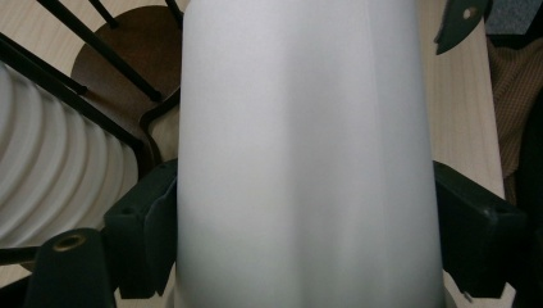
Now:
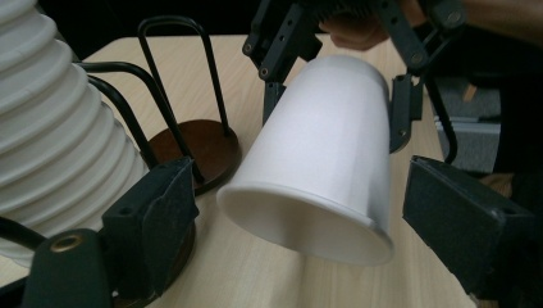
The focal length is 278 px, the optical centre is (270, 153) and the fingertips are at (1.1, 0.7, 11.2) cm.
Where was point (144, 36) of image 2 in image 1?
out of view
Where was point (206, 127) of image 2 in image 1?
[153, 19]
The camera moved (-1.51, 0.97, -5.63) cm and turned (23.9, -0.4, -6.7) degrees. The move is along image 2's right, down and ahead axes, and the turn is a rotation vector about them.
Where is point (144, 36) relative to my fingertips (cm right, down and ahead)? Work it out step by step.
Same point in image 1: out of view, so can't triangulate
Estimated depth ≈ 24.2 cm
Right of the camera ≈ -11.1 cm
Down from the camera ≈ -10.3 cm
From the fingertips = (right, down, depth) - fingertips = (-11.1, -10.3, 24.2) - (1.1, 0.7, 11.2) = (-12.2, -11.0, 13.0) cm
If I closed now, would that point be between the fingertips? no
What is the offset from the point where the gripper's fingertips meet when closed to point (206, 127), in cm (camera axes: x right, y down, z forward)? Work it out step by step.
Same point in image 1: (153, 19)
Lens distortion: small
Without the rotation = (153, 19) rotated by (-23.9, 0.4, 6.7) degrees = (176, 133)
Parallax in x = 176 - 206 = -30 px
Pixels from centre = 176 - 270 = -94 px
Depth = (focal length × move right - pixels from centre × move ahead) / parallax = (278 × (-1.51) - (-94) × (-5.63)) / (-30) = (-419.78 - 529.22) / (-30) = -949 / (-30) = 31.6 cm
Right of the camera = (x - centre x) × depth / focal length = (206 - 270) × 31.6 / 278 = -7.3 cm
Down from the camera = (y - centre y) × depth / focal length = (127 - 153) × 31.6 / 278 = -3.0 cm
From the fingertips = (right, down, depth) - fingertips = (-7.3, -3.0, 31.6) - (1.1, 0.7, 11.2) = (-8.4, -3.7, 20.4) cm
If I closed now, would that point be between the fingertips? no
